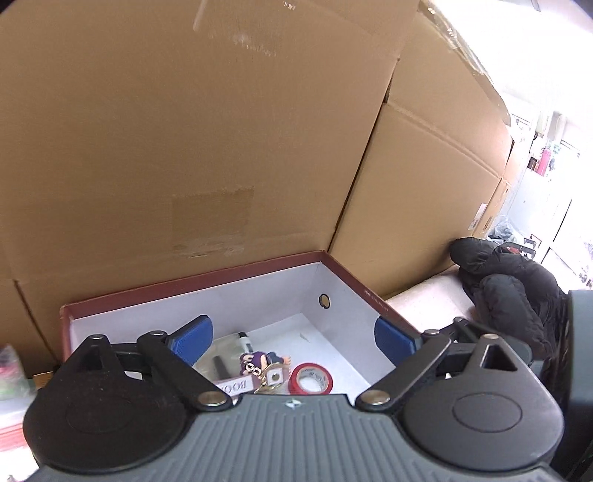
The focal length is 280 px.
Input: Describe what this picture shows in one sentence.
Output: A gripper with blue-tipped fingers is over an open white box with a reddish-brown rim that holds a few small items, with large cardboard panels standing behind it.
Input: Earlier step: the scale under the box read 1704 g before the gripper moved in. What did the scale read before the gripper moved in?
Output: 1704 g
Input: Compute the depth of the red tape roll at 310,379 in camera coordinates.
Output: 29.7 centimeters
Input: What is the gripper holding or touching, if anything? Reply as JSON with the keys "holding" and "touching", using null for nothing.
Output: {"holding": null, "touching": null}
